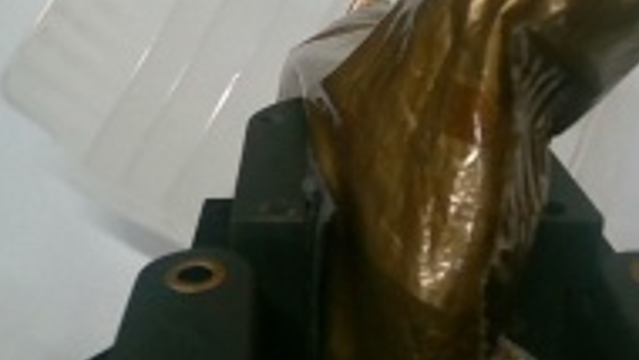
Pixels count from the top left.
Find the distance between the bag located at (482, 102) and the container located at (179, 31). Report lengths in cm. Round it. 26cm
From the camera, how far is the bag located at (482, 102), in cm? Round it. 7cm
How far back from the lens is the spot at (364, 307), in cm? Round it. 8cm
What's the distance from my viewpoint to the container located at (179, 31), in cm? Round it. 32cm
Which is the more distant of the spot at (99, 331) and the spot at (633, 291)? the spot at (99, 331)
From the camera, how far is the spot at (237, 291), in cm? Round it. 7cm
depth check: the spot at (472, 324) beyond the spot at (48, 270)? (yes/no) no
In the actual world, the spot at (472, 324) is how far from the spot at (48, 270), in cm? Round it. 34cm
